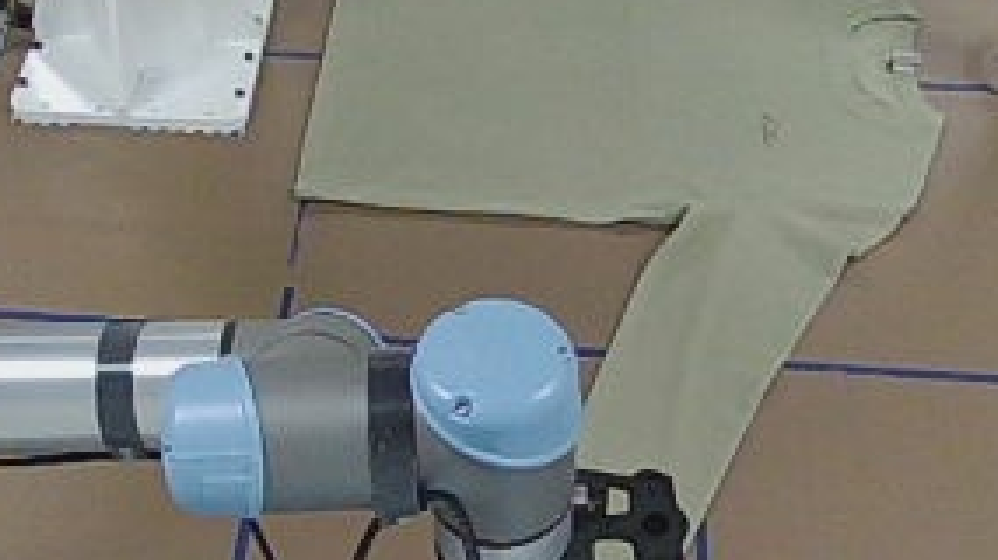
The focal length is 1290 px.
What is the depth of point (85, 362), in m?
0.716
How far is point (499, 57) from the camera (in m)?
1.483
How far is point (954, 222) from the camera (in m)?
1.346
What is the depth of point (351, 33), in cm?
149.7
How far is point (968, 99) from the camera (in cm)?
144.5
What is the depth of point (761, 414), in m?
1.204
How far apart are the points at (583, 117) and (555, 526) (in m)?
0.863
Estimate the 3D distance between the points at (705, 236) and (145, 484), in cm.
60.8
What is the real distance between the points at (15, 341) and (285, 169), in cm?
68.7
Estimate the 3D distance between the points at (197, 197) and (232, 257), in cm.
9.0
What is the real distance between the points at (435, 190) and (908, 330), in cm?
49.5
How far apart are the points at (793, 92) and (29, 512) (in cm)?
92.4
